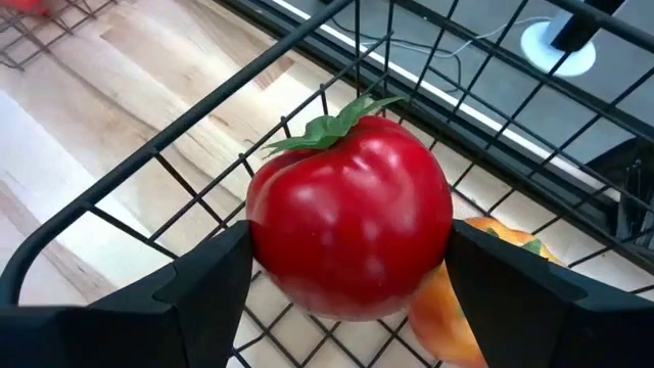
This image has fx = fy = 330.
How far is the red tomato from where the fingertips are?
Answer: 0.026 meters
